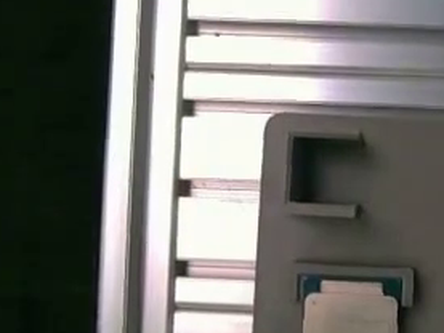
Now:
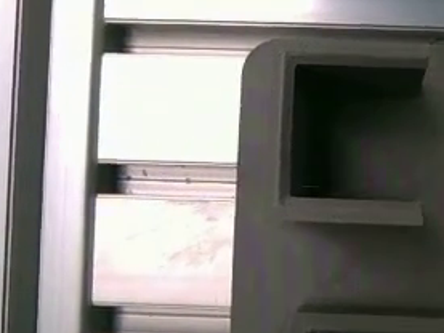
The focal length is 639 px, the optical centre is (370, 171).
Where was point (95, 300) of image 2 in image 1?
[178, 257]
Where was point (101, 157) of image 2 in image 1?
[181, 177]
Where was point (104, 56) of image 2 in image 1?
[183, 119]
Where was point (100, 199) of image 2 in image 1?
[180, 201]
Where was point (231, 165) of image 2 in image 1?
[255, 181]
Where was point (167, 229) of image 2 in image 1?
[219, 218]
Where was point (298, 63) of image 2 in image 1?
[294, 136]
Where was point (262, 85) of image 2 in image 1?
[273, 137]
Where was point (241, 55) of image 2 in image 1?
[261, 119]
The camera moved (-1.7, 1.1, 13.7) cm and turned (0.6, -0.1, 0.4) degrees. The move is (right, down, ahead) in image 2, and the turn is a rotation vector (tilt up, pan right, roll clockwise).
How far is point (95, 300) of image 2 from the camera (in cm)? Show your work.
In image 1: (178, 257)
Lens distortion: small
Without the rotation = (178, 257) rotated by (-0.6, 0.1, -0.4) degrees = (180, 265)
Parallax in x = 180 - 95 = 85 px
Pixels from centre = 180 - 370 = -190 px
Depth = (focal length × move right - pixels from centre × move ahead) / parallax = (639 × (-1.7) - (-190) × 13.7) / 85 = (-1086.3 - (-2603)) / 85 = 1516.7 / 85 = 17.8 cm
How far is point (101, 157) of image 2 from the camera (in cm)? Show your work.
In image 1: (181, 177)
Lens distortion: small
Without the rotation = (181, 177) rotated by (-0.6, 0.1, -0.4) degrees = (182, 185)
Parallax in x = 182 - 101 = 81 px
Pixels from centre = 182 - 370 = -188 px
Depth = (focal length × move right - pixels from centre × move ahead) / parallax = (639 × (-1.7) - (-188) × 13.7) / 81 = (-1086.3 - (-2575.6)) / 81 = 1489.3 / 81 = 18.4 cm
